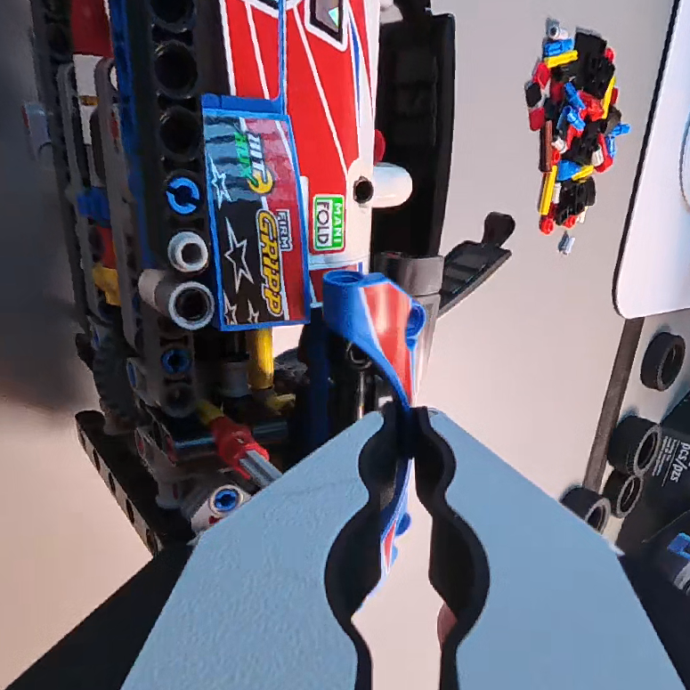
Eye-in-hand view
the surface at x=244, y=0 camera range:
12.4 centimeters.
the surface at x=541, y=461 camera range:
45.6 centimeters.
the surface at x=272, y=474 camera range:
13.5 centimeters.
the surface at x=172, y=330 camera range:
14.0 centimeters.
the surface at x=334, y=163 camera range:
13.7 centimeters.
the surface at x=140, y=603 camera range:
8.5 centimeters.
